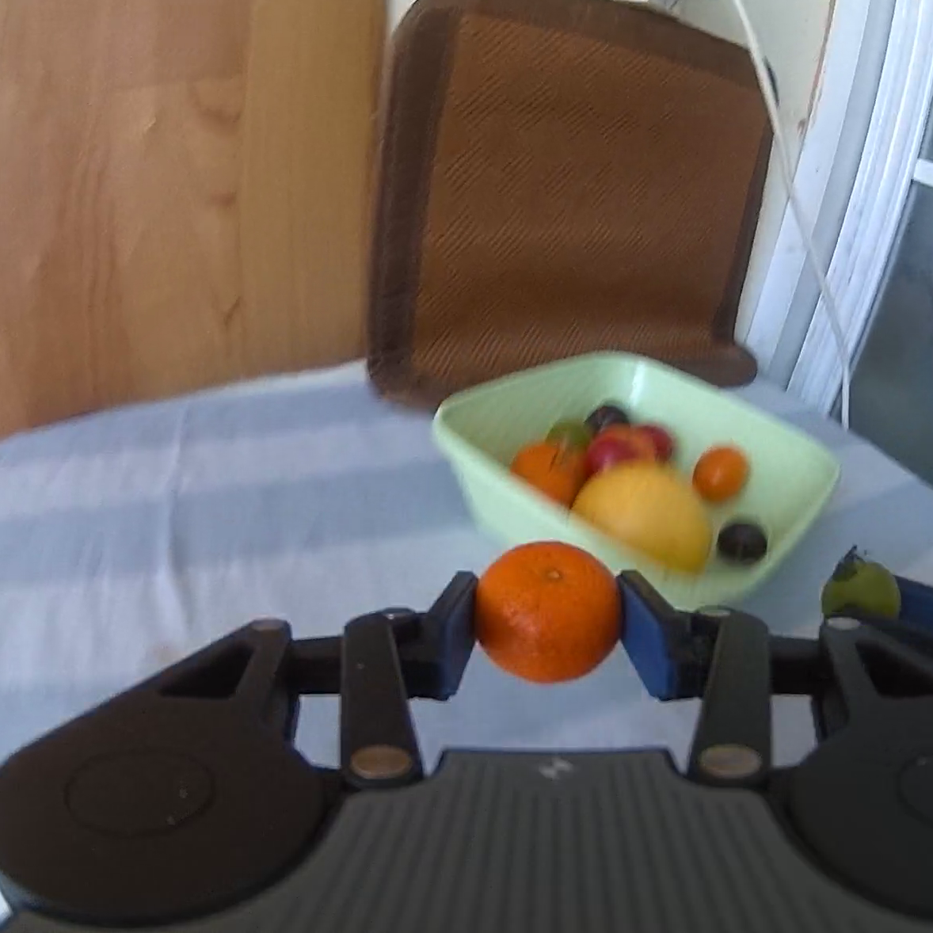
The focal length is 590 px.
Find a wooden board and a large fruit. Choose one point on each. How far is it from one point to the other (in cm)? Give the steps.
Wooden board: at (142, 94), depth ≈ 24.5 cm
Large fruit: at (643, 505), depth ≈ 23.5 cm
Offset in the image plane ≈ 37.4 cm
Depth offset = 24.5 - 23.5 = 1.0 cm
Total distance = sqrt(offset in the image plane^2 + depth offset^2) = sqrt(37.4^2 + 1.0^2) = 37.4 cm
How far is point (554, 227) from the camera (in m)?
0.437
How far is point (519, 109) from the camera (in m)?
0.362
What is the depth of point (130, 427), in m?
0.324
